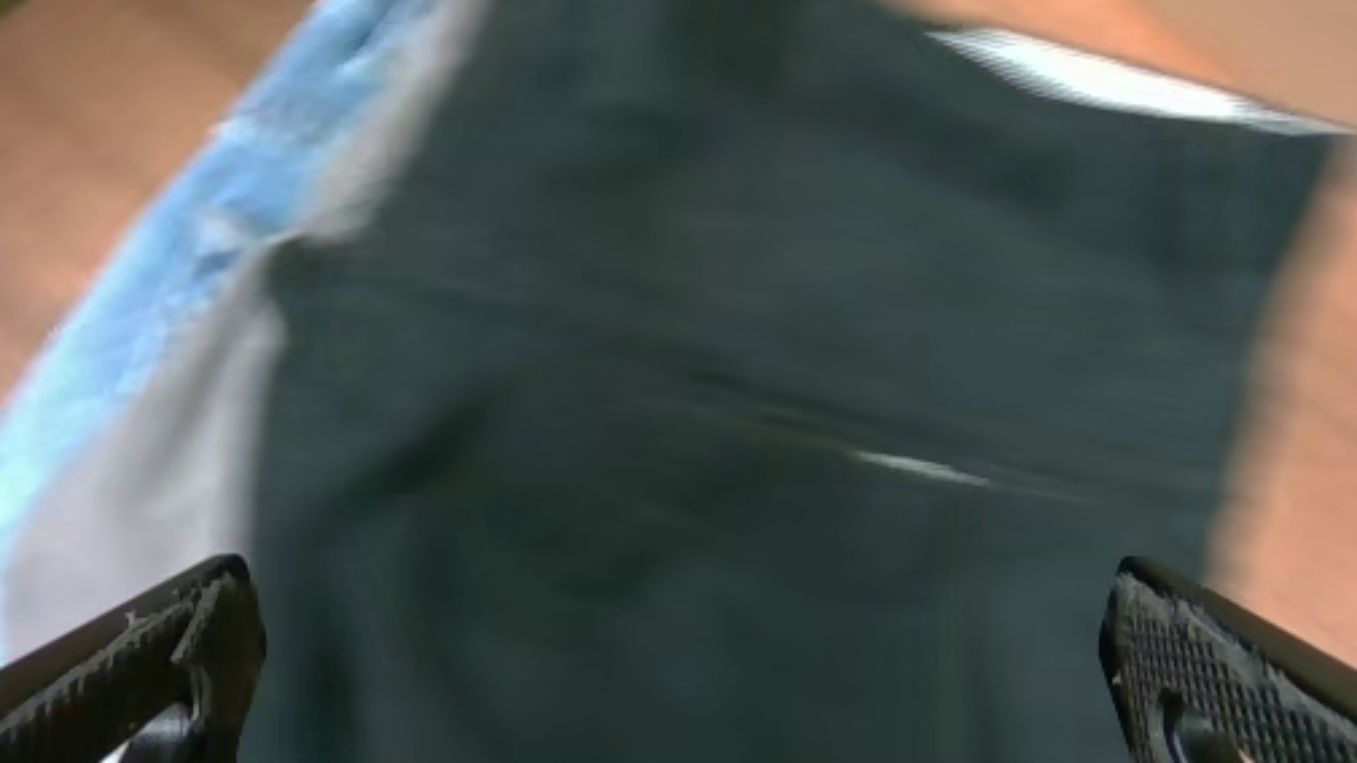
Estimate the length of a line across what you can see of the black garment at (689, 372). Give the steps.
Actual size ≈ 33.4 cm
Opposite edges: (315, 254), (1202, 534)
Apparent size = √((1202 − 315)² + (534 − 254)²) = 930 px
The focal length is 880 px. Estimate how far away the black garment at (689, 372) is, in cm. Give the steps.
Depth = focal length × actual size ÷ apparent size = 880 × 33.4 ÷ 930 = 31.6 cm
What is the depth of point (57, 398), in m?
0.275
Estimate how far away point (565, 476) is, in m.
0.291
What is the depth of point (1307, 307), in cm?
35.6
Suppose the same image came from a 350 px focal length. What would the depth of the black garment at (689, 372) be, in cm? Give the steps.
Depth = focal length × actual size ÷ apparent size = 350 × 33.4 ÷ 930 = 12.6 cm
